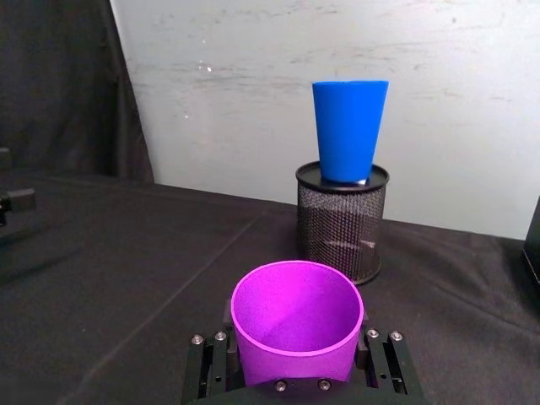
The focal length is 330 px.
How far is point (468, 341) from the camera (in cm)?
23.9
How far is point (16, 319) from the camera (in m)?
0.276
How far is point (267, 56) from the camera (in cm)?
69.6
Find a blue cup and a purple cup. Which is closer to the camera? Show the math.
Blue cup: at (348, 105), depth ≈ 25.6 cm
Purple cup: at (297, 311), depth ≈ 16.1 cm
Depths: 16.1 < 25.6
Closer to the camera: purple cup
